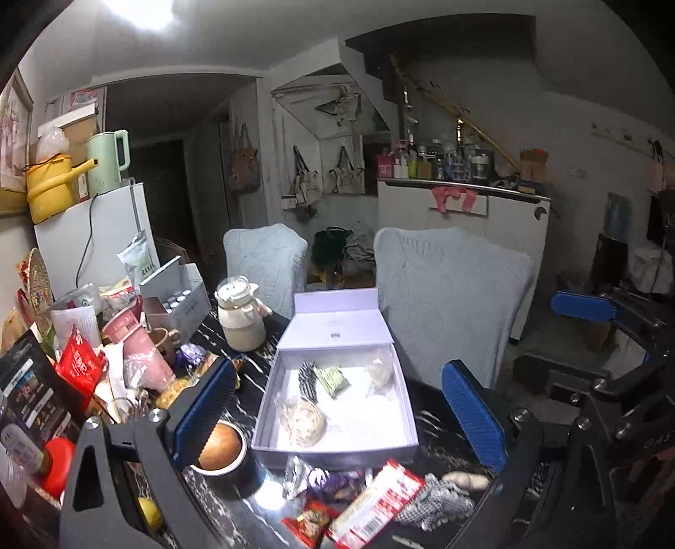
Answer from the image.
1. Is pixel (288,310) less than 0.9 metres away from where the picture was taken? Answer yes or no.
Yes
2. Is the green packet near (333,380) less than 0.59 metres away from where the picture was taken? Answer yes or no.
Yes
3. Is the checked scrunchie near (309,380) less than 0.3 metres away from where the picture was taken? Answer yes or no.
No
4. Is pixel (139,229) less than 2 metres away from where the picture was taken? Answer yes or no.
Yes
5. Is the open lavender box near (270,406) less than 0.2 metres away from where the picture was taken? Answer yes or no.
No
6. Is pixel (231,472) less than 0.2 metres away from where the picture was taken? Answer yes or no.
No
